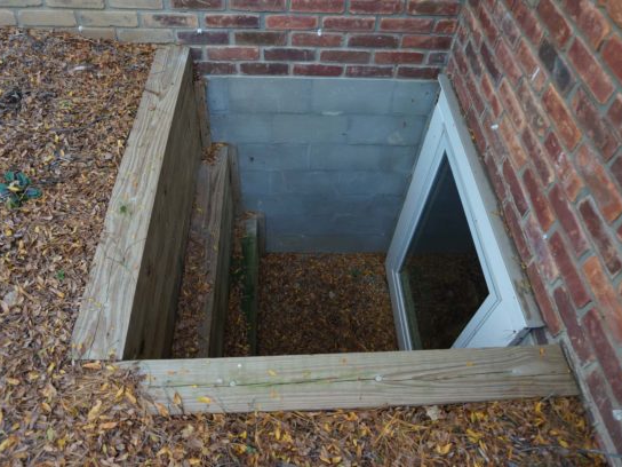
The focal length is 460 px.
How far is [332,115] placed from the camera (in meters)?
2.77

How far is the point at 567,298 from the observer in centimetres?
147

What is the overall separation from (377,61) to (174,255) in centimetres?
151

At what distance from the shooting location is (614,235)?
1269 mm

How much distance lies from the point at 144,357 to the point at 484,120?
175 cm

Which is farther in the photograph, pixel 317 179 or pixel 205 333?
pixel 317 179

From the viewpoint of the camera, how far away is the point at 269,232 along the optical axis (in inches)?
142

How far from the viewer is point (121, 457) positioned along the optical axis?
120 cm

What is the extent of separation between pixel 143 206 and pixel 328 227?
6.65 ft

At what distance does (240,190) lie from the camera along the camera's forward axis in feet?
10.5

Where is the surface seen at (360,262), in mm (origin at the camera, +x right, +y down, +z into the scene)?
(407, 239, 3779)

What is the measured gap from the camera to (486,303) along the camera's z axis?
6.67ft

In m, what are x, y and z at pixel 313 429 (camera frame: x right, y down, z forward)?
(0.01, 0.56, 1.32)

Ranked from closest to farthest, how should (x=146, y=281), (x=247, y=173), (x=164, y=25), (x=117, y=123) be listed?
(x=146, y=281), (x=117, y=123), (x=164, y=25), (x=247, y=173)

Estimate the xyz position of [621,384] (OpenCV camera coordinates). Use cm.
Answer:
(83, 40, 124)

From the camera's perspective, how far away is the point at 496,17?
6.59 feet

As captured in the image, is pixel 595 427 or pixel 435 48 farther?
pixel 435 48

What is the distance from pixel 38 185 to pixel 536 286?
184cm

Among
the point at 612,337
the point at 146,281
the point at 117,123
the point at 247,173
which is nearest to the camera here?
the point at 612,337

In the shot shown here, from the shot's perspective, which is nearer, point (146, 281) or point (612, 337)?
point (612, 337)

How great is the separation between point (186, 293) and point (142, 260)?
0.67 meters

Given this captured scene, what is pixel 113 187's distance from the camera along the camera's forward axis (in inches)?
67.3

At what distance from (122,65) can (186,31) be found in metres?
0.37
